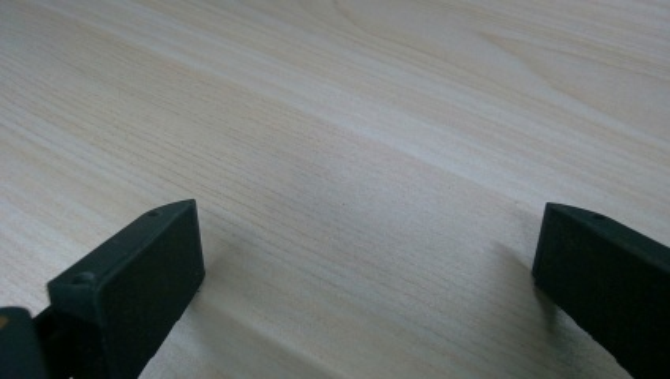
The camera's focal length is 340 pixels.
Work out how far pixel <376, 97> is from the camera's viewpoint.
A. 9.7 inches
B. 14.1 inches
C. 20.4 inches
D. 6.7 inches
D
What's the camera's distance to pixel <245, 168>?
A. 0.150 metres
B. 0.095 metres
A
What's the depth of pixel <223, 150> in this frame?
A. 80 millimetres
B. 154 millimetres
B
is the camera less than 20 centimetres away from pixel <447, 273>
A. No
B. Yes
B
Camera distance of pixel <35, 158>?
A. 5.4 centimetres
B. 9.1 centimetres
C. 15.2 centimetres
C
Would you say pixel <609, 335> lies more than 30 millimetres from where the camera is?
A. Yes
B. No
A
